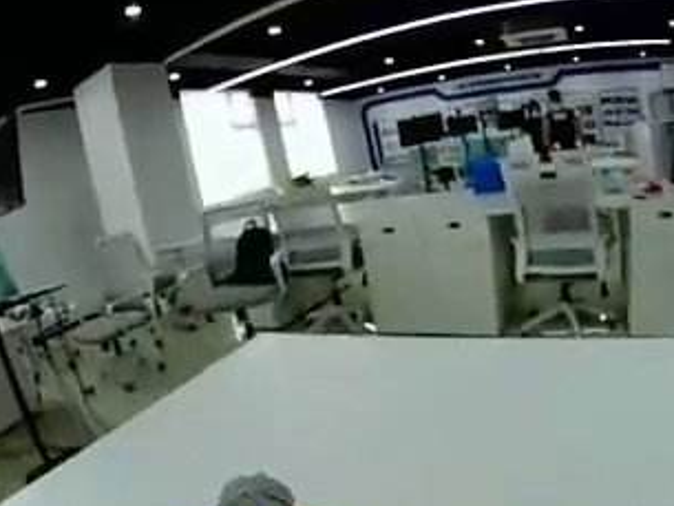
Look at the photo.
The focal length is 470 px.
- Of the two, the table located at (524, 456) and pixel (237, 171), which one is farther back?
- That's pixel (237, 171).
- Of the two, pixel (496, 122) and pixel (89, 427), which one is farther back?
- That's pixel (496, 122).
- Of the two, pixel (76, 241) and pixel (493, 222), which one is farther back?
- That's pixel (76, 241).
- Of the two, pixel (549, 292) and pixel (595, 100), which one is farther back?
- That's pixel (595, 100).
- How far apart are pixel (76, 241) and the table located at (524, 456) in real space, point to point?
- The distance is about 5.06 metres.
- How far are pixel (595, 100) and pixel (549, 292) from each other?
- That's roughly 4.33 metres.
